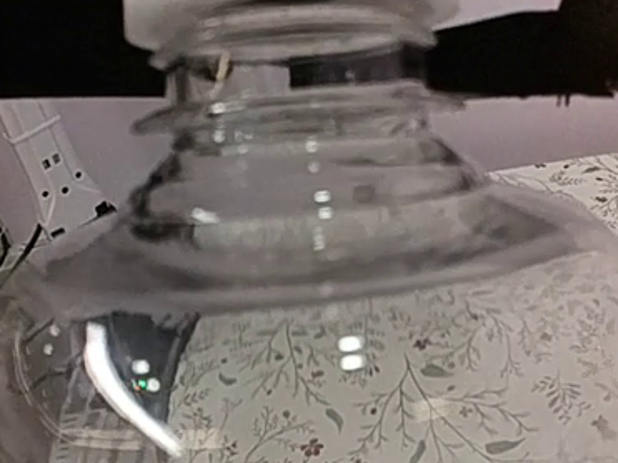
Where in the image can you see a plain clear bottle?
(317,368)

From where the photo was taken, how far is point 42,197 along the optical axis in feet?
1.504

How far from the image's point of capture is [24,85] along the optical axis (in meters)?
0.089

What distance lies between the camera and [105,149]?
2.389ft

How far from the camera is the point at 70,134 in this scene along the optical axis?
706 mm

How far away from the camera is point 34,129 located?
43.7 cm

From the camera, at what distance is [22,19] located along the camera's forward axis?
83 mm

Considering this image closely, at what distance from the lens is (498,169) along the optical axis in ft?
2.506

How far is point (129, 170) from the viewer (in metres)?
0.749
